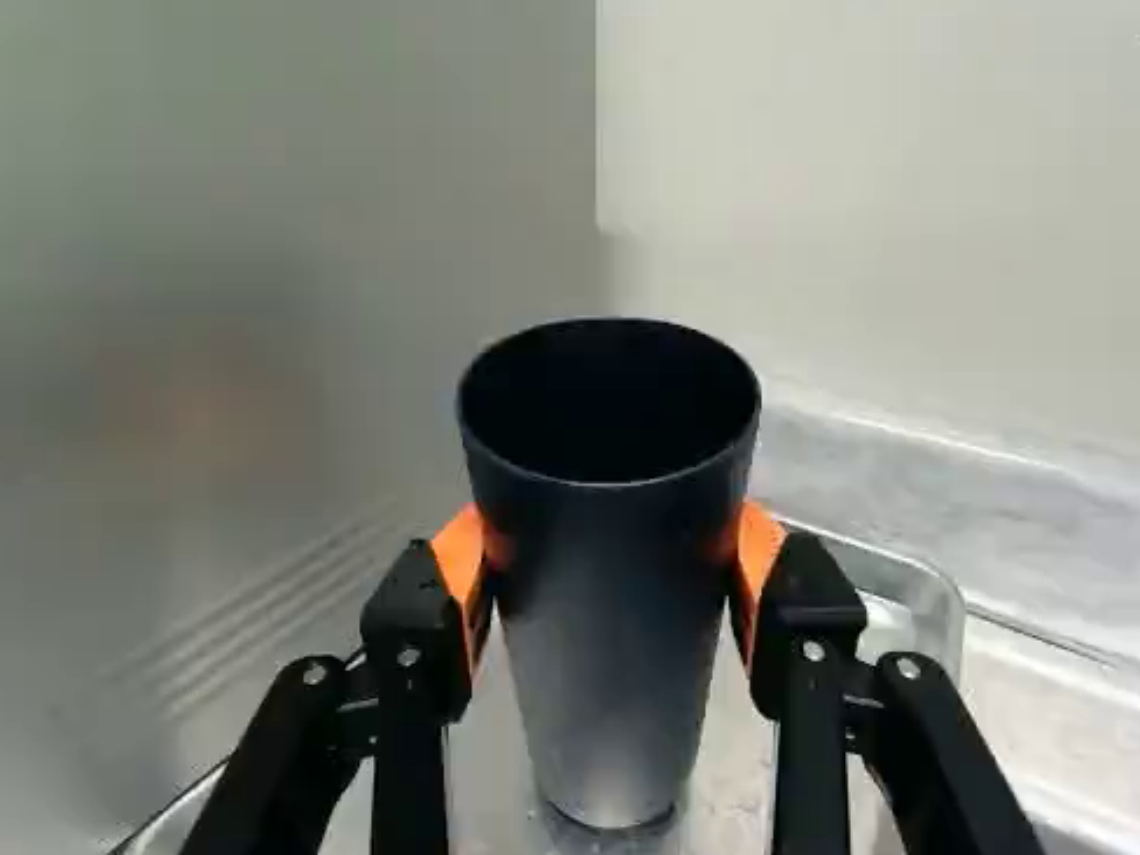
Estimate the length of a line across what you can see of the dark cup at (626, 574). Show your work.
Actual size ~ 6.1 cm
Endpoints: (487, 550), (724, 591)
Apparent size = sqrt((724 - 487)**2 + (591 - 550)**2) = 241 px
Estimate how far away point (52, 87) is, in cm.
12.8
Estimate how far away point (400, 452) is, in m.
0.251
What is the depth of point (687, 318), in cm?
40.0
